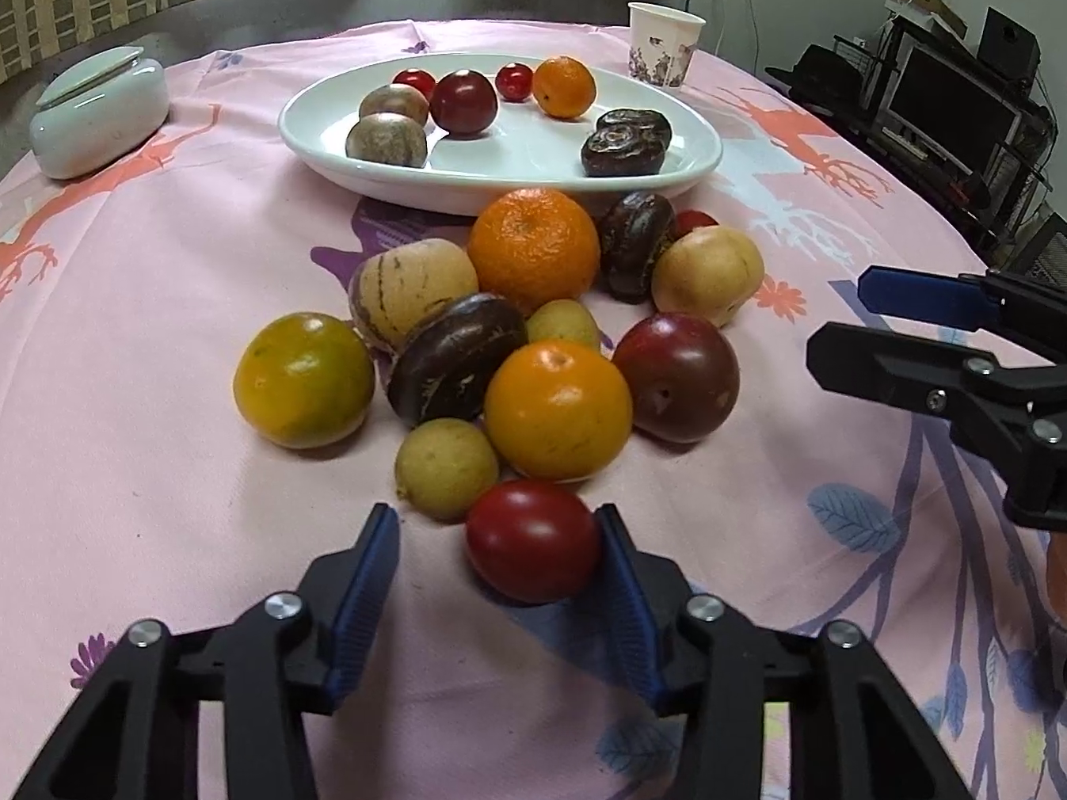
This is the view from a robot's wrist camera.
A tool is carried from the paper cup straight over to the small yellow-green fruit at (446, 470). Does it head left or right in the picture? Format: JSON -> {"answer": "left"}
If the paper cup drifted to the left in the image and the small yellow-green fruit at (446, 470) didn't move, would the two get closer horizontally? Format: JSON -> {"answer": "yes"}
If the two objects were slid sideways until they lined up along the camera's line of sight, which would be blocked from view, the red tomato at (533, 541) or the paper cup? Format: JSON -> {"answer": "the paper cup"}
Reading the picture downward from its upper edge, which comes last, the paper cup or the small yellow-green fruit at (446, 470)? Format: JSON -> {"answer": "the small yellow-green fruit"}
If someone denied that the small yellow-green fruit at (446, 470) is nearer the camera than the paper cup, would they be wrong or right? Format: JSON -> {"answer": "wrong"}
